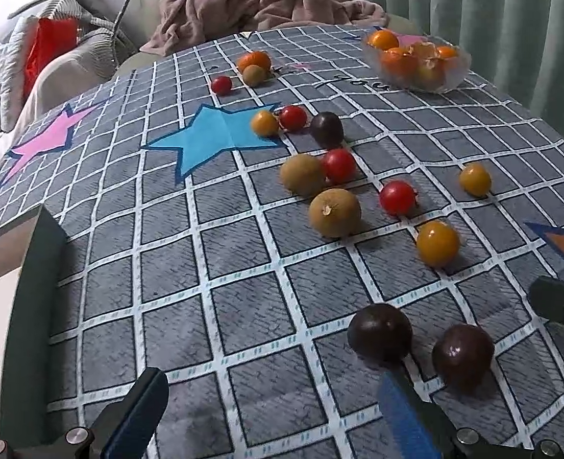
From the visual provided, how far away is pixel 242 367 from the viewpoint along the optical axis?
4.91 inches

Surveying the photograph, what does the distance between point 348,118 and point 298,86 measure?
0.294 feet

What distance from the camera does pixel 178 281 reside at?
16.1 cm

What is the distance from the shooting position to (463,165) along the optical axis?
0.679 feet

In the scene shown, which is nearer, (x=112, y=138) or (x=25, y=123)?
(x=112, y=138)

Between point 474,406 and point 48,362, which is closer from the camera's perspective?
point 474,406

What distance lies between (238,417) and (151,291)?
8.4cm

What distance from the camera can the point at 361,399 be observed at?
0.361ft

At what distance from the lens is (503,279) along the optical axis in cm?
13.9

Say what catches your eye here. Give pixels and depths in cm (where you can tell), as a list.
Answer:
- clear glass bowl (418, 63)
- grid-patterned tablecloth (218, 326): 14.0 cm

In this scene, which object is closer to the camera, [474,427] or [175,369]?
[474,427]

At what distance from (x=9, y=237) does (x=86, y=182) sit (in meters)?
0.091

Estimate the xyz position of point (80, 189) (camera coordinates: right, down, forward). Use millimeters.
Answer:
(-182, -44, 245)

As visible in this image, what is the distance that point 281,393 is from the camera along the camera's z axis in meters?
0.116

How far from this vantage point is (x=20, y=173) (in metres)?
0.316

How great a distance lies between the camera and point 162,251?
17.7 cm

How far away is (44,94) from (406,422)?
1.054 m

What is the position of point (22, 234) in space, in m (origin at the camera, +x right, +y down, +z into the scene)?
(-0.197, -0.007, 0.182)
